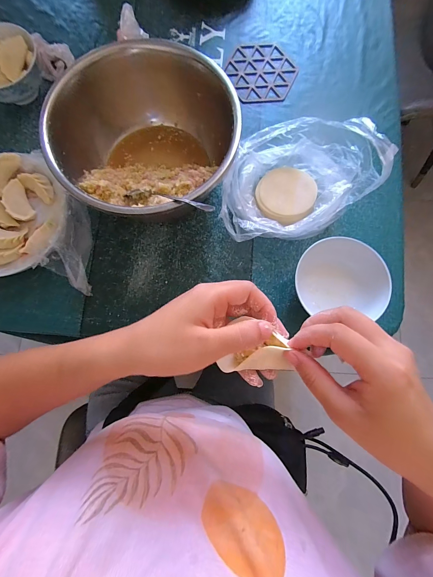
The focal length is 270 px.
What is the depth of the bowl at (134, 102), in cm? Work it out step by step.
Opposite edges: (39, 129), (241, 129)
Actual size ~ 30.2 cm
Apparent size = 241 - 39 = 202 px
Distance = focal length * actual size / apparent size = 270 * 30.2 / 202 = 40.4 cm
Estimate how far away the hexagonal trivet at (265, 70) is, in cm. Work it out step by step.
Opposite edges: (224, 71), (298, 71)
Actual size ~ 13.4 cm
Apparent size = 298 - 224 = 74 px
Distance = focal length * actual size / apparent size = 270 * 13.4 / 74 = 48.9 cm
